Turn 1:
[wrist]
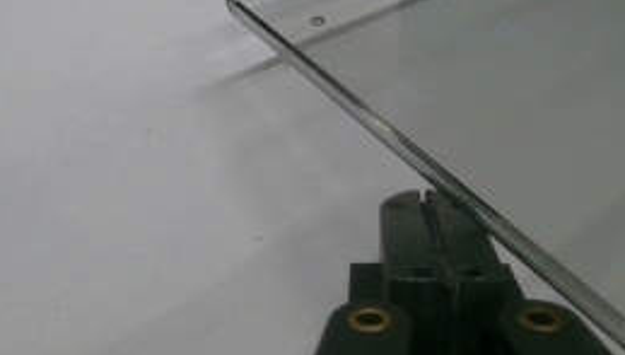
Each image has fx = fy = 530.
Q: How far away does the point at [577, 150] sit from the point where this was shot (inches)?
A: 5.3 inches
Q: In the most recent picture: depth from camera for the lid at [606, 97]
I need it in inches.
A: 5.7 inches
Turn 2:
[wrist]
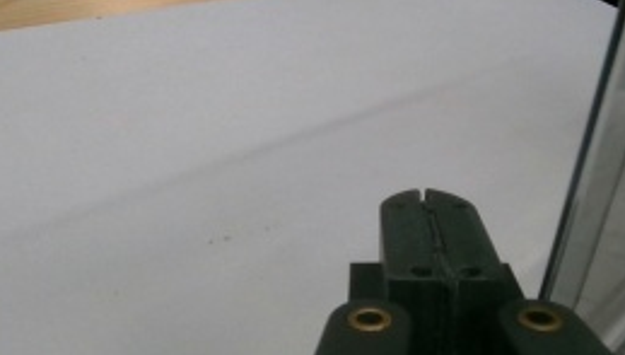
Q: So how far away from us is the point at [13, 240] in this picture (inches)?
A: 7.1 inches
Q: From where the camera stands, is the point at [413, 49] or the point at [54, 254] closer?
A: the point at [54, 254]
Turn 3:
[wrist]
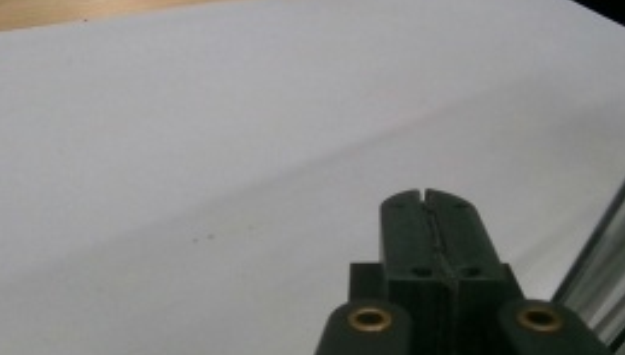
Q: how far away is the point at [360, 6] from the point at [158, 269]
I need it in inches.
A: 10.6 inches
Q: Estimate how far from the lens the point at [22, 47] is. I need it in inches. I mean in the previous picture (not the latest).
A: 10.7 inches
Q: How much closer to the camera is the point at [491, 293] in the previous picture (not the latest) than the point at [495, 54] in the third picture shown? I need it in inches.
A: 11.1 inches
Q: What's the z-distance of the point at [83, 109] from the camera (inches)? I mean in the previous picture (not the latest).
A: 9.4 inches
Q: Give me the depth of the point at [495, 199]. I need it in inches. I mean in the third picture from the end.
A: 4.9 inches
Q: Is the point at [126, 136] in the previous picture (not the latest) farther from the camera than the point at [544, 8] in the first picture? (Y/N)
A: Y
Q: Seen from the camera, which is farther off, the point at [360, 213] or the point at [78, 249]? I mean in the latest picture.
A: the point at [360, 213]
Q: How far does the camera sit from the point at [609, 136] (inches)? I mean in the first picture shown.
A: 5.4 inches
